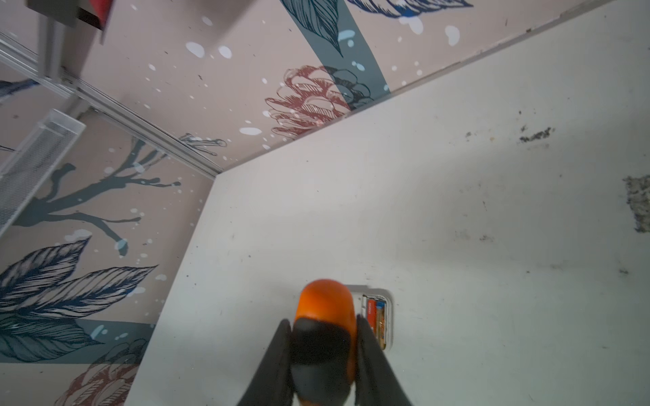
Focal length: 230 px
(1) The spot at x=213, y=54 — depth, in millimeters? No need to be exact.
Solution: Maybe 445 mm.
(2) Measure how far the spot at x=96, y=371 and the spot at x=363, y=14 are from each other. Give it in millimeters. No need to be exact.
Solution: Approximately 894 mm.
(3) Please report the distance between the lens and the spot at x=96, y=371. Give it in millimeters. No need to be exact.
Solution: About 536 mm from the camera.
(4) I'm trying to figure out if the spot at x=502, y=138 or the spot at x=363, y=14 is closer to the camera. Which?
Solution: Going with the spot at x=502, y=138.
(5) I want the one farther from the camera, the spot at x=79, y=70 or the spot at x=445, y=87.
Solution: The spot at x=79, y=70 is further away.
(6) Does the spot at x=490, y=31 lie beyond 700 mm of the camera? Answer yes or no.
Solution: no
